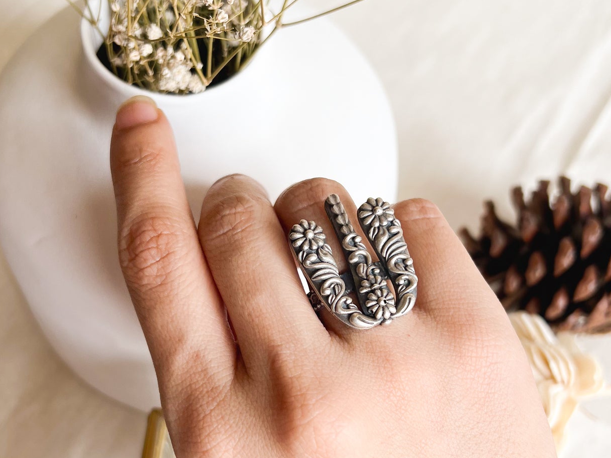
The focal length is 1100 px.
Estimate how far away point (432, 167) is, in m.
0.46
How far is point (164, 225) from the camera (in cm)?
28.2
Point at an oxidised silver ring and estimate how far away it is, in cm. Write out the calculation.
Position in the image: (364, 273)
Edge pixels: (325, 200), (398, 316)
Size in the image = √((398 − 325)² + (316 − 200)²) = 137 px
Actual size ≈ 3.5 cm
Depth = focal length × actual size ÷ size in the image = 1100 × 3.5 ÷ 137 = 28.1 cm
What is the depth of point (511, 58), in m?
0.49
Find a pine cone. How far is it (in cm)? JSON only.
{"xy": [564, 255], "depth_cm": 39.1}
